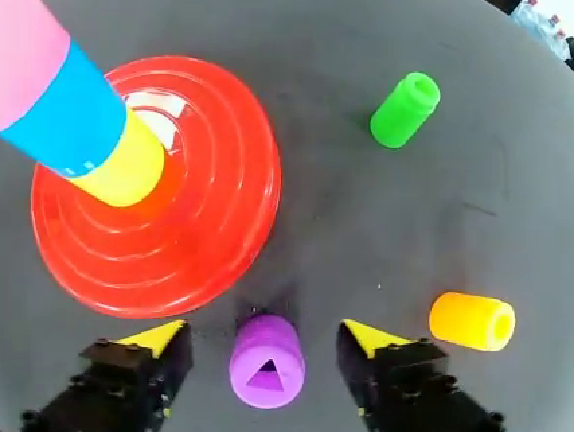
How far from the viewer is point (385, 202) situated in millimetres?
169

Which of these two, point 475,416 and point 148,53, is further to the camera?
point 148,53

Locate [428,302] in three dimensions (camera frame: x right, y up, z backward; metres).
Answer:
(0.090, -0.054, -0.160)

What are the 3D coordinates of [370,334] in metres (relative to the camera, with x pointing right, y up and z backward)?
(0.033, -0.046, -0.101)

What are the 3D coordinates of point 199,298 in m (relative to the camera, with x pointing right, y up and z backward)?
(-0.043, -0.040, -0.131)

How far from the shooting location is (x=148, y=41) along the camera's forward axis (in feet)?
0.600

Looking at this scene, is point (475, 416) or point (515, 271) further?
point (515, 271)

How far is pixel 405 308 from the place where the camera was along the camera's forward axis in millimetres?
158

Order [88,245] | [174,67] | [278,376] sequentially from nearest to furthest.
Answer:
[278,376] < [88,245] < [174,67]

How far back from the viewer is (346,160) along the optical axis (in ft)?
0.566

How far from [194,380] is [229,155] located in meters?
0.132

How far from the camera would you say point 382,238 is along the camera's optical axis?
6.51 inches

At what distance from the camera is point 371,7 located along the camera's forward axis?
0.203 m

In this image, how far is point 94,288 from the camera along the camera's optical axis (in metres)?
0.126

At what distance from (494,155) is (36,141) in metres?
0.278

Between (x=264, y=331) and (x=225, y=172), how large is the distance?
80 mm

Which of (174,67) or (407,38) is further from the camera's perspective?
(407,38)

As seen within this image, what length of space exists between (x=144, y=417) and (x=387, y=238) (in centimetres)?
15.4

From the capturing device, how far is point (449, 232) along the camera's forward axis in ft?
0.555

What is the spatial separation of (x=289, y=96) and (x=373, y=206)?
9.0cm

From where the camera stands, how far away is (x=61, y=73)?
0.055 metres

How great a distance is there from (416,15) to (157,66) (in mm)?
240

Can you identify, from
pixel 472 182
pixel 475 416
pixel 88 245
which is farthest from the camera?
pixel 472 182
